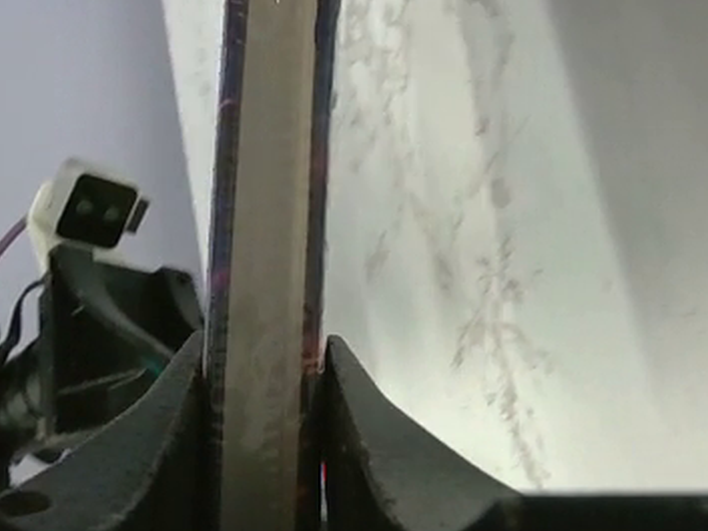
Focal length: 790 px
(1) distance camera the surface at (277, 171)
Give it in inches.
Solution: 4.5 inches.
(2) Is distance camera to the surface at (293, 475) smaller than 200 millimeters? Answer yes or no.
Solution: Yes.
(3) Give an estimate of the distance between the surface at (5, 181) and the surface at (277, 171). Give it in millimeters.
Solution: 765 millimeters.
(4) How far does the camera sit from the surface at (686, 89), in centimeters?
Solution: 24.6 centimeters.
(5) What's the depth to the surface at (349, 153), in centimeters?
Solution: 45.6 centimeters.
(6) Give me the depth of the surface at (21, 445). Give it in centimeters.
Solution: 41.6 centimeters.
